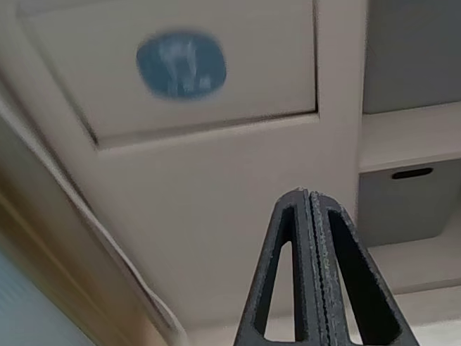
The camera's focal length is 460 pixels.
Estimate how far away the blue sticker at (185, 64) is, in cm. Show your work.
Actual span ≈ 9.7 cm
Opposite edges: (139, 71), (223, 59)
Span in the image = √((223 − 139)² + (71 − 59)²) = 85 px
Distance = focal length × actual span / span in the image = 460 × 9.7 / 85 = 52.5 cm
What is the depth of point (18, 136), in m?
0.52
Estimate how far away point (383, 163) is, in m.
0.70
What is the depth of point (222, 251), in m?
0.81
